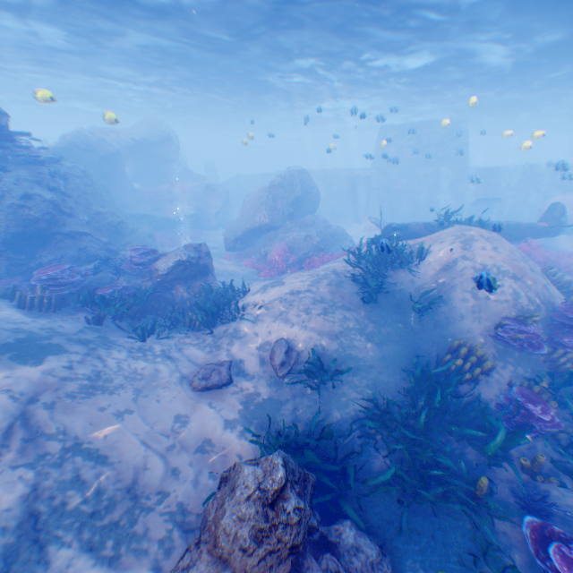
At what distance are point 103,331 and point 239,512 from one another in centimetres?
752

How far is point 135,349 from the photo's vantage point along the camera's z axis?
8398 mm

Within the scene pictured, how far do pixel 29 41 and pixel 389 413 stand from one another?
2739 cm

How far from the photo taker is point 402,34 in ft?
51.3

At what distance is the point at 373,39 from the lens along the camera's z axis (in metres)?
16.3

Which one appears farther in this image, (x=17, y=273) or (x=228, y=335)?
(x=17, y=273)

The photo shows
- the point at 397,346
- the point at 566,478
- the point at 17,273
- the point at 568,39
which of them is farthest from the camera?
the point at 568,39

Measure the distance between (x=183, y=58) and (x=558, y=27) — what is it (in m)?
21.6

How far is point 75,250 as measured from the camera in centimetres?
1247

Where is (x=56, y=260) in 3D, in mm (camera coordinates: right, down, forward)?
(-9494, -1055, 11844)

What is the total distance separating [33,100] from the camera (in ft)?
109

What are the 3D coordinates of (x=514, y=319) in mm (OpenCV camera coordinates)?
(6698, 961, 8422)

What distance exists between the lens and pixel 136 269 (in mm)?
11641

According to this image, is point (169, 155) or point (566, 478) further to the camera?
point (169, 155)

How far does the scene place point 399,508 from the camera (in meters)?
5.34

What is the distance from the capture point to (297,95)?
2878 cm

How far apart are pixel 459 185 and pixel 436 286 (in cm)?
2660

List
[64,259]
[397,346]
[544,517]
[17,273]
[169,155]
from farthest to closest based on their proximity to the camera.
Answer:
1. [169,155]
2. [64,259]
3. [17,273]
4. [397,346]
5. [544,517]

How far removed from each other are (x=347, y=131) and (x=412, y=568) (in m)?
61.0

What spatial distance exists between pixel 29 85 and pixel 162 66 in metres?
16.1

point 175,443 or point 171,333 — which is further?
point 171,333

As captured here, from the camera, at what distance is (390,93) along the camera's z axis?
90.3 feet

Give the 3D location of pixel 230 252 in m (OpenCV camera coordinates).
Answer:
(-4.14, -2.49, 21.22)
